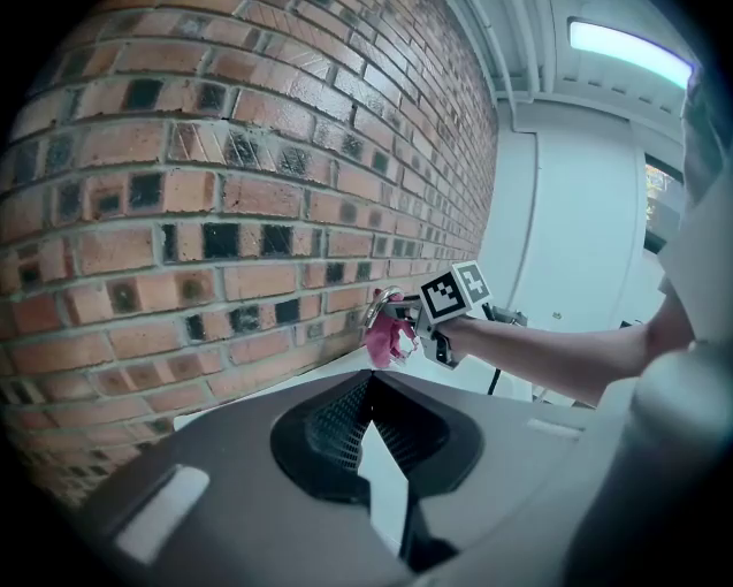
How far from the camera would you say the faucet at [384, 302] is?
33.6 centimeters
Distance of the spot at [514, 248] from the lens?
109.4 centimeters
Find the depth of the spot at [247, 299].
23.1 centimeters
What's the distance between the spot at [490, 282] and the faucet at [384, 302]?
137.1 centimeters
Determine the distance from the spot at [366, 200] to the spot at [247, 299].
27.8 centimeters
